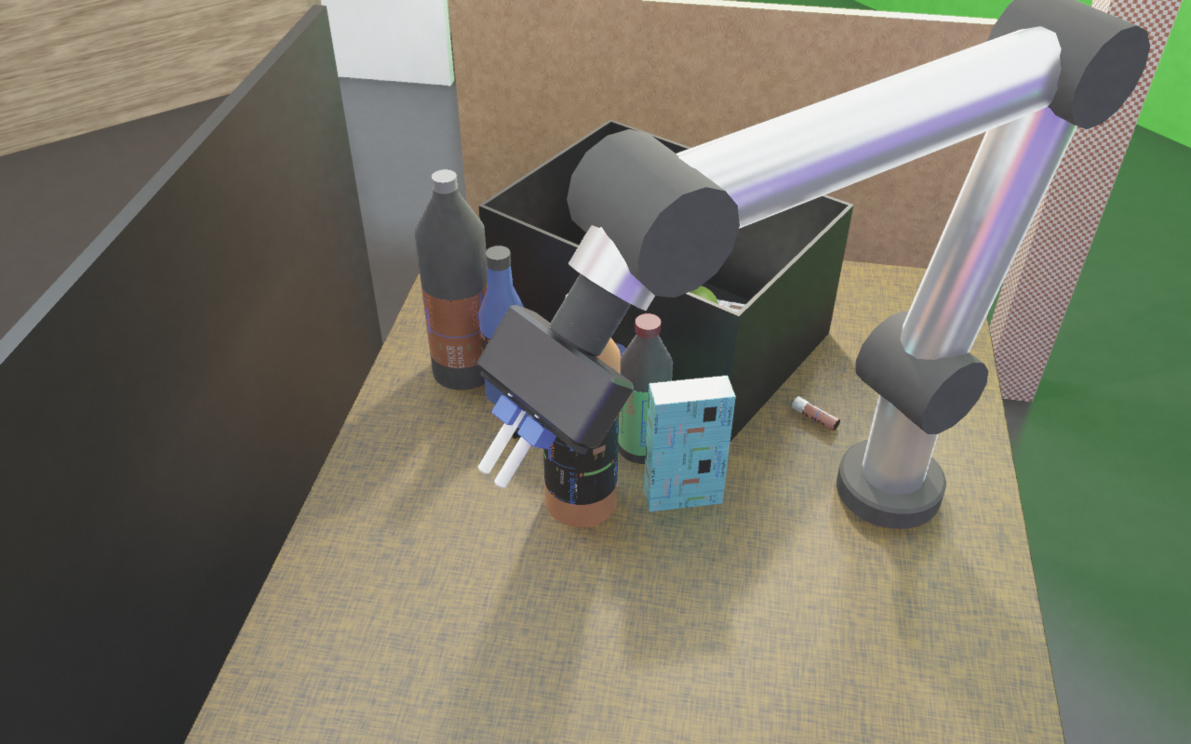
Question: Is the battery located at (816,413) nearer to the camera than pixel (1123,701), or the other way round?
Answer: The battery located at (816,413)

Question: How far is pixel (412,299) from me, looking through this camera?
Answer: 1.61 m

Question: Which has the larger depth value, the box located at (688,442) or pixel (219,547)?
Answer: Pixel (219,547)

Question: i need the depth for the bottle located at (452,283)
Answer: 1.34 m

